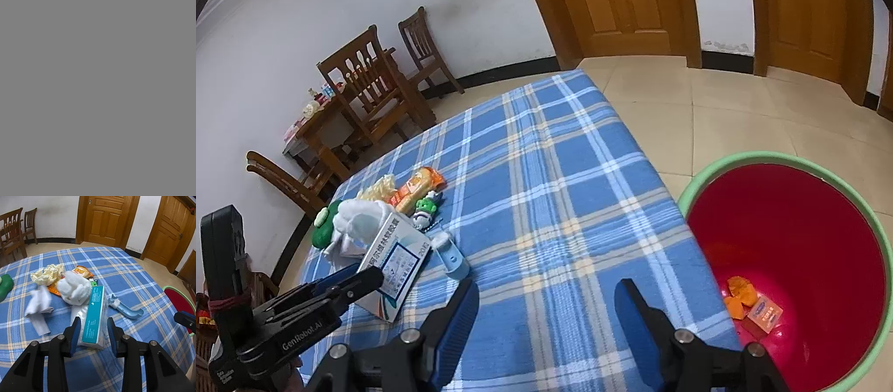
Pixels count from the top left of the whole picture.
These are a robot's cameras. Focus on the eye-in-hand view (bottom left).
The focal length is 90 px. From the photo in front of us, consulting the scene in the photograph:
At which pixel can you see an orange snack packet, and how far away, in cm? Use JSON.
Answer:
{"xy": [81, 271], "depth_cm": 20.5}

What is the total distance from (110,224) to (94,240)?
1.665ft

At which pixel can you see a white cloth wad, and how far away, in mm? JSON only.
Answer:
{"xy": [73, 288], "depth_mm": 113}

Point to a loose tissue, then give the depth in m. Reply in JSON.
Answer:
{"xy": [39, 301], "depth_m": 0.109}

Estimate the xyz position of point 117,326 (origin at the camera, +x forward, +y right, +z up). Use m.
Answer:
(0.159, 0.036, -0.058)

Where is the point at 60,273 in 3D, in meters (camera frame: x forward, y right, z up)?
(0.179, -0.079, 0.044)

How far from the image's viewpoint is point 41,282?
162 millimetres

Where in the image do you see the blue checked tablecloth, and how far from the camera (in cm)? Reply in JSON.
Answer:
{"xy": [126, 280], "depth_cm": 24.4}

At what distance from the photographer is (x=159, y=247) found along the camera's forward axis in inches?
61.00

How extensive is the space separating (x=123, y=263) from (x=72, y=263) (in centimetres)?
17.5

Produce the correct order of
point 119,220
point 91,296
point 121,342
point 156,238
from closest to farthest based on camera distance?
point 121,342, point 91,296, point 119,220, point 156,238

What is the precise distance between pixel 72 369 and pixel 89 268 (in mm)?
241

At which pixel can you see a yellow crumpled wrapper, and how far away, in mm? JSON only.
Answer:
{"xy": [46, 274], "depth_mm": 161}

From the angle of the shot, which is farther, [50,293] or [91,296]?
[50,293]

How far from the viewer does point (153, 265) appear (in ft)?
5.443

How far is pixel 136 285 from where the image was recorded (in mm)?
237

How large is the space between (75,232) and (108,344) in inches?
74.95

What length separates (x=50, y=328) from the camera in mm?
137

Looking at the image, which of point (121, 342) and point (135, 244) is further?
point (135, 244)

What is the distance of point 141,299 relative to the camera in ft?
0.682

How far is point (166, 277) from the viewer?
1494 mm

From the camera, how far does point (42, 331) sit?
12.4 centimetres
